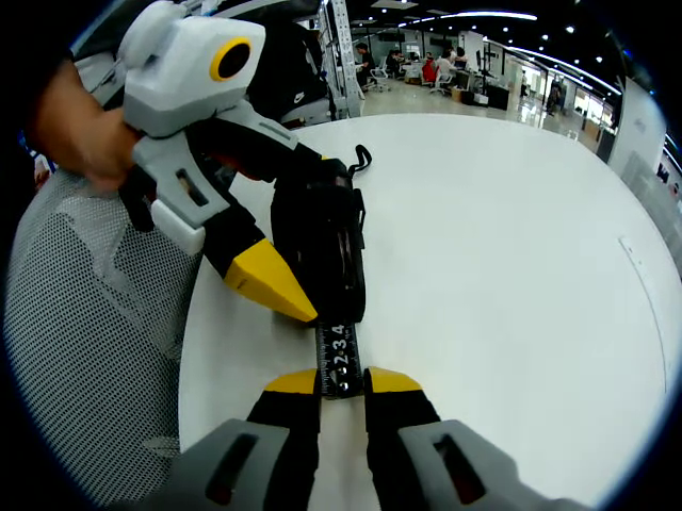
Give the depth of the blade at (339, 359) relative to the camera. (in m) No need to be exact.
0.11
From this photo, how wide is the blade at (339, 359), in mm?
21
